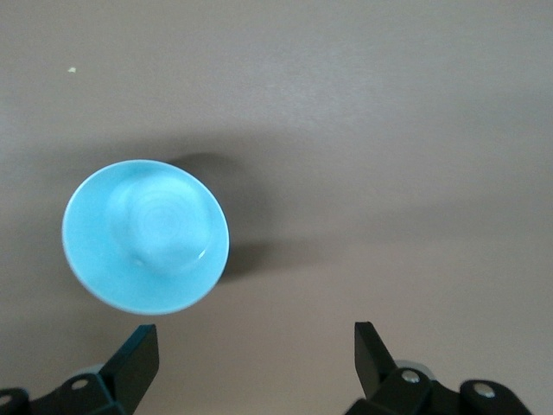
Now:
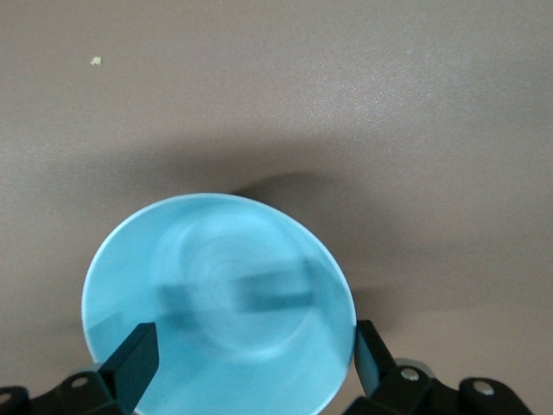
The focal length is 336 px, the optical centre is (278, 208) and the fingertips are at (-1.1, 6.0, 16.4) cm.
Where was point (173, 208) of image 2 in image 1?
[121, 170]
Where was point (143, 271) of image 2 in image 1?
[101, 214]
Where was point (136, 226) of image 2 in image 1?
[96, 182]
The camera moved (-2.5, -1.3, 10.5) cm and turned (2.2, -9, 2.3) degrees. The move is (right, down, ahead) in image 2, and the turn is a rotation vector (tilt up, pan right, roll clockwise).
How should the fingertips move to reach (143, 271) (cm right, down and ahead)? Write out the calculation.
Match in image 1: (101, 214)
Lens distortion: small
With the camera's turn undone = (101, 214) rotated by (-2.2, 9, -2.3) degrees = (164, 232)
Disparity in y = 232 − 271 = -39 px
Pixels from centre = 232 − 208 = 24 px
Depth = (focal length × move down − pixels from centre × move ahead) / disparity = (336 × (-1.3) − 24 × 10.5) / (-39) = (-436.8 − 252) / (-39) = -688.8 / (-39) = 17.7 cm
Right of the camera = (x − centre x) × depth / focal length = (143 − 278) × 17.7 / 336 = -7.1 cm
Down from the camera = (y − centre y) × depth / focal length = (271 − 208) × 17.7 / 336 = 3.3 cm
Offset = (right, down, depth) − fingertips = (-7.1, 3.3, 17.7) − (-1.1, 6.0, 16.4) = (-6.0, -2.7, 1.3) cm
Is that point where the fingertips would close? no
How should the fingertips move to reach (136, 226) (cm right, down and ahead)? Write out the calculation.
Match in image 1: (96, 182)
Lens distortion: small, but there's too little parallax to triangulate reliably
Depth by eye ≈ 15.0 cm
Right of the camera = (x − centre x) × depth / focal length = (136 − 278) × 15.0 / 336 = -6.3 cm
Down from the camera = (y − centre y) × depth / focal length = (226 − 208) × 15.0 / 336 = 0.8 cm
Offset = (right, down, depth) − fingertips = (-6.3, 0.8, 15.0) − (-1.1, 6.0, 16.4) = (-5.2, -5.2, -1.4) cm
Is that point where the fingertips would close? no
